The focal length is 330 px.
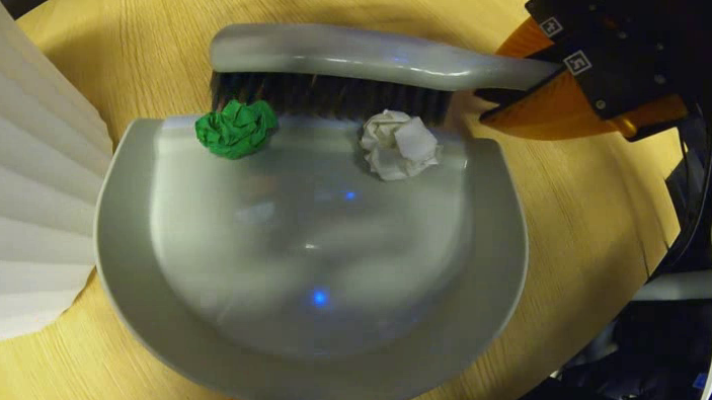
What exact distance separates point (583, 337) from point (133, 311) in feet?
0.894

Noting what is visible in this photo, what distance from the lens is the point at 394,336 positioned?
0.132 m

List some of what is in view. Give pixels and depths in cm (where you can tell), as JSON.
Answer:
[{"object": "white paper ball", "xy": [400, 147]}, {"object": "grey dustpan", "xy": [315, 289], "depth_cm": 13.6}, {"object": "wooden desktop", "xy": [151, 37], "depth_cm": 18.1}, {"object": "broom", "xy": [365, 61]}, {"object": "green paper ball", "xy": [236, 128]}]

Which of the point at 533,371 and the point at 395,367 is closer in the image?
the point at 395,367

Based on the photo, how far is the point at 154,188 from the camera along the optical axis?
0.445ft

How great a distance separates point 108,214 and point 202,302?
61 millimetres

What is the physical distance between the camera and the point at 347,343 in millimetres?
128

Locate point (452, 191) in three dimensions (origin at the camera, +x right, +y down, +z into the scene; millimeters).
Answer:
(49, -6, 161)

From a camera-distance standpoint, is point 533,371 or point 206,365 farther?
point 533,371

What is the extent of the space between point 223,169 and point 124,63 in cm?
14.7

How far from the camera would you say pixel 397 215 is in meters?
0.152

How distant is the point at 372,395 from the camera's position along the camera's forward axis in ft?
0.317

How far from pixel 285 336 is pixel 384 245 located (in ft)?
0.212

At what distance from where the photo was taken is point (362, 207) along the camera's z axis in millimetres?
151

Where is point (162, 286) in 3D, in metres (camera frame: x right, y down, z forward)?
(-0.084, 0.040, 0.118)

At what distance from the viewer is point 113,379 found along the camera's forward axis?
0.408ft

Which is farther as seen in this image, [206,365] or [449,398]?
[449,398]

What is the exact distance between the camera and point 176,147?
14.4 cm
